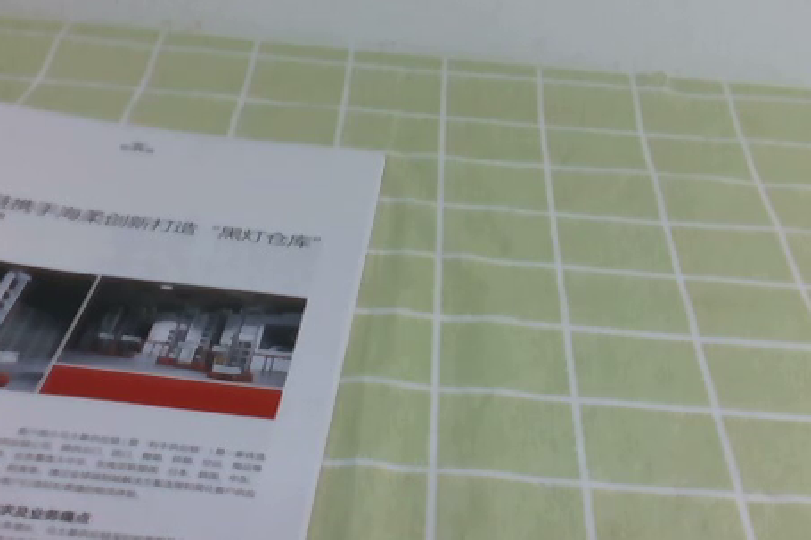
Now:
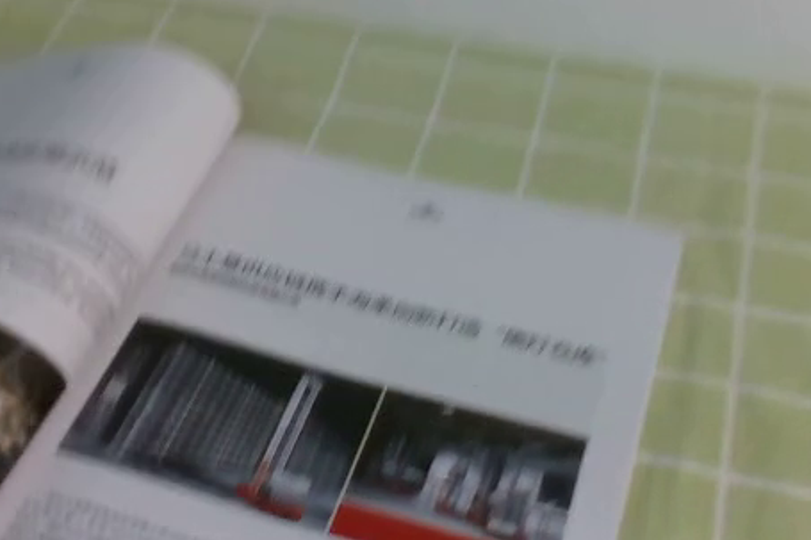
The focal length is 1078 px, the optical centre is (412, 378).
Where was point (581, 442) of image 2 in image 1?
[301, 302]
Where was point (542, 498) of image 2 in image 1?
[265, 345]
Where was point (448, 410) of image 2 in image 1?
[166, 286]
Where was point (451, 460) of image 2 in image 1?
[171, 325]
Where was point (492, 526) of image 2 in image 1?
[216, 371]
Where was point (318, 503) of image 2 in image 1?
[27, 369]
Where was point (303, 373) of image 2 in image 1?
[9, 269]
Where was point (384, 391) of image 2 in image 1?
[98, 277]
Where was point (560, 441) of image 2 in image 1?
[280, 302]
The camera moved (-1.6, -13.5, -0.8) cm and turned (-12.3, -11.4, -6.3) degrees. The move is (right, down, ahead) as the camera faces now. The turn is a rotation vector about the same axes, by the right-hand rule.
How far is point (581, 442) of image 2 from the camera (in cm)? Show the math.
In image 1: (301, 302)
Lens distortion: small
Without the rotation = (301, 302) rotated by (12.3, 11.4, 6.3) degrees = (539, 61)
Parallax in y = 61 - 442 = -381 px
Pixels from centre = 61 - 378 = -317 px
Depth = (focal length × move down - pixels from centre × move ahead) / parallax = (1078 × (-13.5) - (-317) × (-0.8)) / (-381) = (-14553 - 253.6) / (-381) = -14806.6 / (-381) = 38.9 cm
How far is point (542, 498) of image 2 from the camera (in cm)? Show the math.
In image 1: (265, 345)
Lens distortion: small
Without the rotation = (265, 345) rotated by (12.3, 11.4, 6.3) degrees = (497, 104)
Parallax in y = 104 - 498 = -394 px
Pixels from centre = 104 - 378 = -274 px
Depth = (focal length × move down - pixels from centre × move ahead) / parallax = (1078 × (-13.5) - (-274) × (-0.8)) / (-394) = (-14553 - 219.2) / (-394) = -14772.2 / (-394) = 37.5 cm
